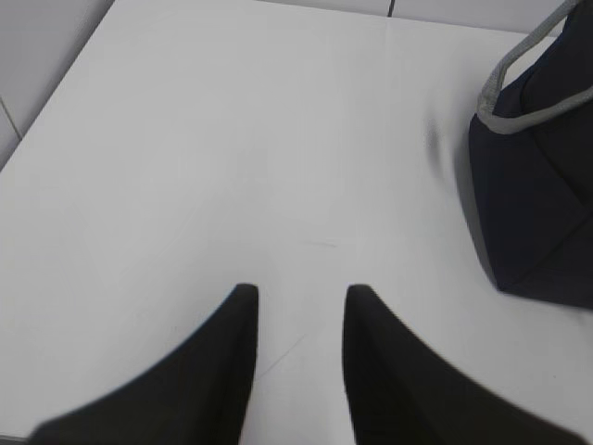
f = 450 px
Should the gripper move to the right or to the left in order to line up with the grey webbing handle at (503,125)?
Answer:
Right.
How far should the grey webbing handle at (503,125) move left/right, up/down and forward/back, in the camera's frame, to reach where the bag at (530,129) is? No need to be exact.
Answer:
2 cm right, 0 cm down and 0 cm back.
